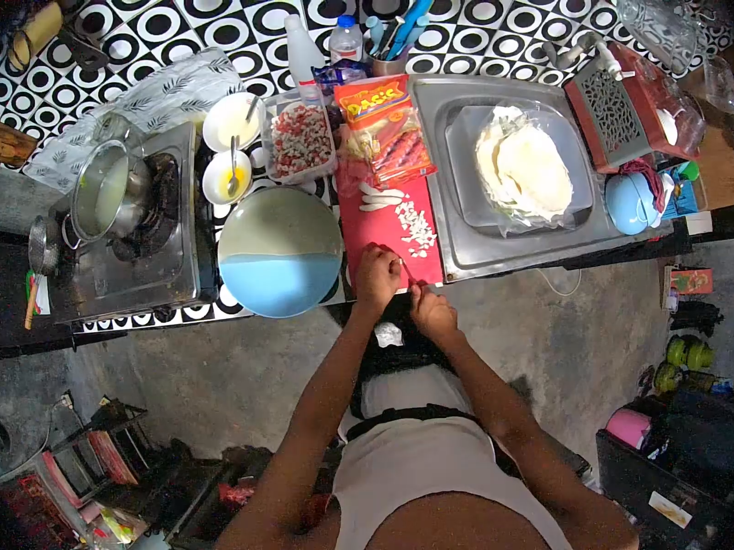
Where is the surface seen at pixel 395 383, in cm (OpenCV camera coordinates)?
(4.7, 18.3, 44.9)

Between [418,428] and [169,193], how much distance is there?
60.8cm

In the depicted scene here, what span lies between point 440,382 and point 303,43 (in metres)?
0.65

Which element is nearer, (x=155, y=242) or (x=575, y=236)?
(x=155, y=242)

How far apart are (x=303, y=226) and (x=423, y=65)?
1.559 feet

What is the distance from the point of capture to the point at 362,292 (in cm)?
47.9

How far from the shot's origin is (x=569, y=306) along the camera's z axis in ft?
4.48

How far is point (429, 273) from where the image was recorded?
0.56 m

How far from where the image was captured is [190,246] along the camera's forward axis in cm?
44.2

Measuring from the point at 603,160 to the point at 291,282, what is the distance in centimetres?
84.2

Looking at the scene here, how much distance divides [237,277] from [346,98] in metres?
0.42

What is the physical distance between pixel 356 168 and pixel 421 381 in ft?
1.38

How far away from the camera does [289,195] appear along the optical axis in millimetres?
524

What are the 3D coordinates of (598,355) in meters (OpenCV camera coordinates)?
(1.498, 0.539, 1.321)

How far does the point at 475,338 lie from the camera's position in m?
1.28

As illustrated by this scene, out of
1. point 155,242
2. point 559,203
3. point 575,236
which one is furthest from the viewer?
point 575,236

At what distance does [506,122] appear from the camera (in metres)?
0.49

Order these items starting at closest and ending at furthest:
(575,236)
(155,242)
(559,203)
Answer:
(155,242), (559,203), (575,236)

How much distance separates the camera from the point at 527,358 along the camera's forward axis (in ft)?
4.36

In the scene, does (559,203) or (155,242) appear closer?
(155,242)

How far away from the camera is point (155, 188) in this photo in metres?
0.44

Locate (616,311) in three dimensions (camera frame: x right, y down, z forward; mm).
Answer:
(1716, 271, 1365)
